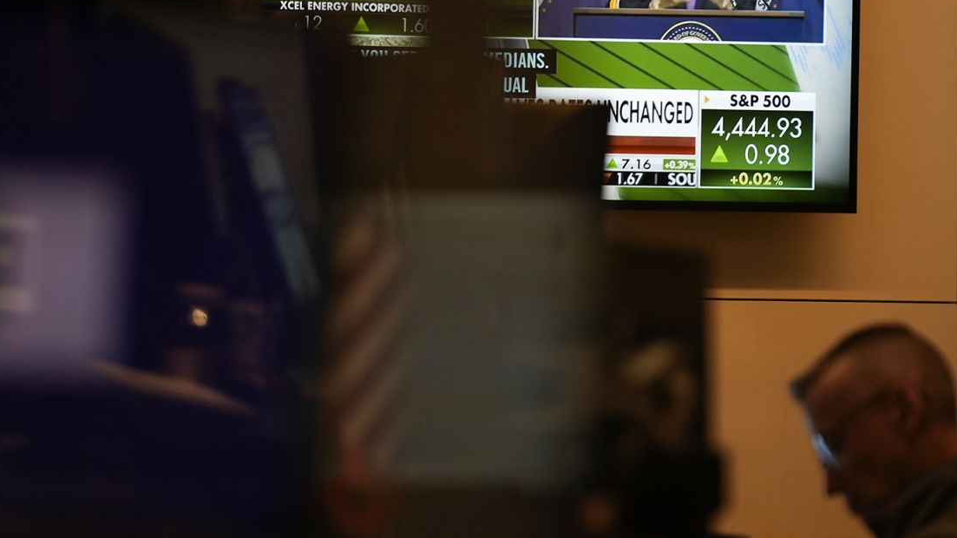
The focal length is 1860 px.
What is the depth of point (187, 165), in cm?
190.5
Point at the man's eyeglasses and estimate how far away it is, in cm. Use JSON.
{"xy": [835, 431], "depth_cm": 257.2}
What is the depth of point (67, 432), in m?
1.91
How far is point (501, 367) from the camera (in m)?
1.92
